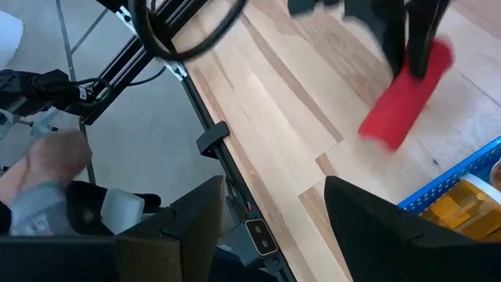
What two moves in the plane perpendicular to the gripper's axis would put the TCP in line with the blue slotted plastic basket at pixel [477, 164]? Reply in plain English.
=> Shift 18.3 cm right and 3.7 cm down.
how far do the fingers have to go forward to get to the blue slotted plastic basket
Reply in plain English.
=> 10.0 cm from the fingertips.
